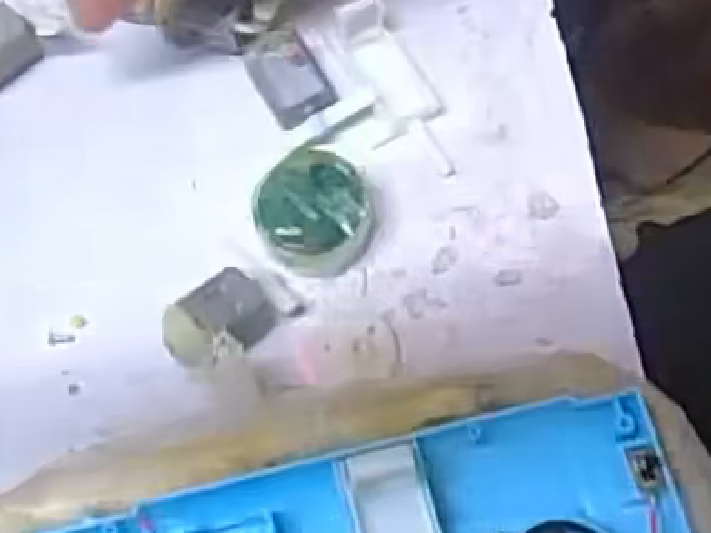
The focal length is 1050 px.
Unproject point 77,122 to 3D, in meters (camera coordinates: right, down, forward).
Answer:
(-0.087, -0.045, 0.323)

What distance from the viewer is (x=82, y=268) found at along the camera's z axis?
30.8 cm

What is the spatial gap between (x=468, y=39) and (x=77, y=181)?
0.426 ft

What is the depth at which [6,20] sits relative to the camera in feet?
1.037

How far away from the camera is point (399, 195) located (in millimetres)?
314

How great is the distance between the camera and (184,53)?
327 millimetres

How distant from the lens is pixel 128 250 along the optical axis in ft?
1.018

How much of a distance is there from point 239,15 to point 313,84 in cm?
3.4

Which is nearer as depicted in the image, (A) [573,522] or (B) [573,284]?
(A) [573,522]

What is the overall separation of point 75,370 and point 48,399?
1.1 cm

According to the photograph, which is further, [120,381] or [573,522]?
[120,381]

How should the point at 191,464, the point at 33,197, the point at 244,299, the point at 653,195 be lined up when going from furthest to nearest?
the point at 653,195 → the point at 33,197 → the point at 244,299 → the point at 191,464

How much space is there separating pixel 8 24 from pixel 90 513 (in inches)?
6.17

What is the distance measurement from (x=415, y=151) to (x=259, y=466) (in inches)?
4.57

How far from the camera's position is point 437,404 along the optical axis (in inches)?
9.89

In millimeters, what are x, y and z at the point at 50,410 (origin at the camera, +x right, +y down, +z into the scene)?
(-85, 40, 292)

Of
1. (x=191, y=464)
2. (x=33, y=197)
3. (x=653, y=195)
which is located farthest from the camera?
(x=653, y=195)

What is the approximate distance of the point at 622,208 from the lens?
0.935 m

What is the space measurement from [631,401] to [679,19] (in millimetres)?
490

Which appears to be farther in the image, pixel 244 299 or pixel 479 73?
pixel 479 73

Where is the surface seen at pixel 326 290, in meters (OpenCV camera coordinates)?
(-0.008, 0.007, 0.303)

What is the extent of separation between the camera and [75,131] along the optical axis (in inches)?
12.72

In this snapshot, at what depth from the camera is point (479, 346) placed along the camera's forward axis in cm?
29.9
